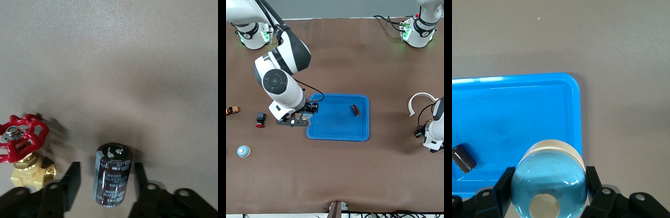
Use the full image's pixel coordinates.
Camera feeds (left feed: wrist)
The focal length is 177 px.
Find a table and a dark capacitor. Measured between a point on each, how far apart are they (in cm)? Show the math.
Table: pixel (153, 68), depth ≈ 13.1 cm
Dark capacitor: pixel (113, 175), depth ≈ 13.6 cm
Offset across the image ≈ 8.7 cm
Depth offset = 13.6 - 13.1 = 0.5 cm
Total distance = √(offset across the image² + depth offset²) = √(8.7² + 0.5²) = 8.7 cm
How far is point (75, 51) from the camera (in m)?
0.139
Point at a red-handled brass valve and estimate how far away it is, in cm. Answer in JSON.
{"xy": [18, 152], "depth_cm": 13.0}
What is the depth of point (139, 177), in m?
0.131
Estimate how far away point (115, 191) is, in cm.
14.3
